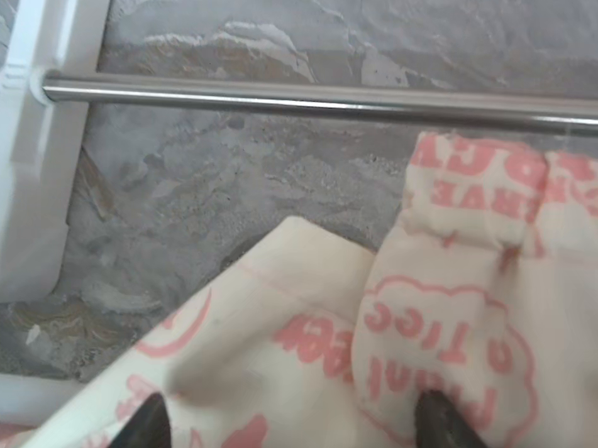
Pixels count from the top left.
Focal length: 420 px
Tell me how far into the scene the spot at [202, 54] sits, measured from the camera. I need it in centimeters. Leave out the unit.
24.7
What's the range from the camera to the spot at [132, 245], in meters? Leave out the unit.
0.252
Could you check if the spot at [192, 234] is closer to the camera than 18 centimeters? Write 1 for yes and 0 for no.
0
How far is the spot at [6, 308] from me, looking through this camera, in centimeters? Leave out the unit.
27.0
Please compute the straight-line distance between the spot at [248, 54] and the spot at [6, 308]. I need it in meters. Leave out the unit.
0.210
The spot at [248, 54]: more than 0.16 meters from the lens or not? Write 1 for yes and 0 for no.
1
